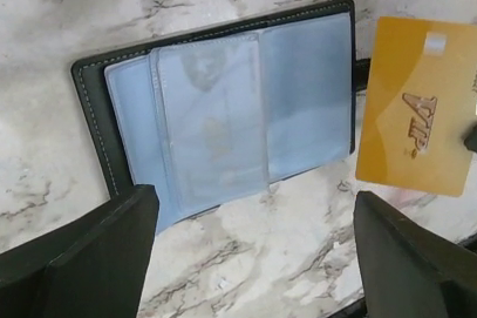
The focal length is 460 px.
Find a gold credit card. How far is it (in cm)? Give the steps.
Position in the image: (433, 73)
Edges: (414, 188), (442, 23)
Size in pixels = √((442 − 414)² + (188 − 23)²) = 167 px
Physical size ≈ 8.0 cm
Depth = focal length × physical size ÷ size in pixels = 460 × 8.0 ÷ 167 = 22.0 cm
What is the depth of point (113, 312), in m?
0.11
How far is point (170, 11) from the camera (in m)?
0.22
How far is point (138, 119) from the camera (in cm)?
22.2
